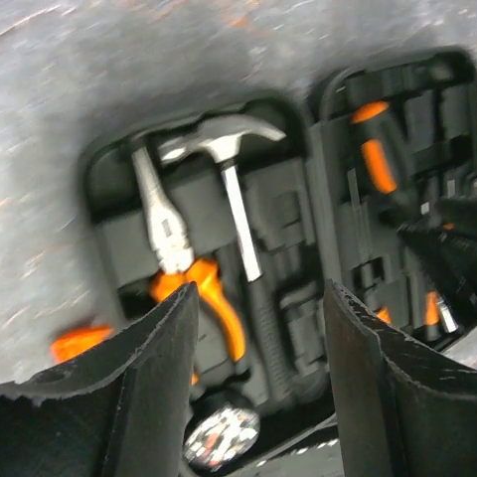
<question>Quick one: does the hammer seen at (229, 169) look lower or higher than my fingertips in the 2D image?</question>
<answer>higher</answer>
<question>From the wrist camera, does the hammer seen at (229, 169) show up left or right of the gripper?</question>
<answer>left</answer>
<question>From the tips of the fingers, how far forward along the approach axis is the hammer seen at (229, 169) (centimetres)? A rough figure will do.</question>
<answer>11</answer>
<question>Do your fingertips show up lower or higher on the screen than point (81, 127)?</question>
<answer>lower</answer>
